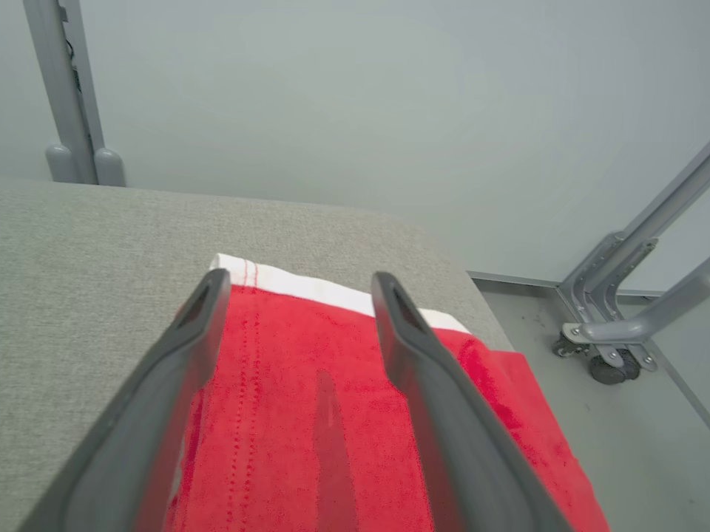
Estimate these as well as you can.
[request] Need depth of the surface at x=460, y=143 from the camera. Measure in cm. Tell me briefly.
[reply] Along the camera's viewing axis, the surface at x=460, y=143 is 61 centimeters out.
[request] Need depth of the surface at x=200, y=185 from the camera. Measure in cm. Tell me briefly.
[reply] Along the camera's viewing axis, the surface at x=200, y=185 is 58 centimeters out.
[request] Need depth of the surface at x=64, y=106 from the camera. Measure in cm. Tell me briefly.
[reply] Along the camera's viewing axis, the surface at x=64, y=106 is 45 centimeters out.
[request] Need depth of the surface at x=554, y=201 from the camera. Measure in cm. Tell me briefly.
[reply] Along the camera's viewing axis, the surface at x=554, y=201 is 76 centimeters out.
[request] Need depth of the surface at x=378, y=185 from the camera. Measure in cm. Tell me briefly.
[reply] Along the camera's viewing axis, the surface at x=378, y=185 is 65 centimeters out.
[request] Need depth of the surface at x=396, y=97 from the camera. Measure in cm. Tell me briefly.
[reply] Along the camera's viewing axis, the surface at x=396, y=97 is 54 centimeters out.
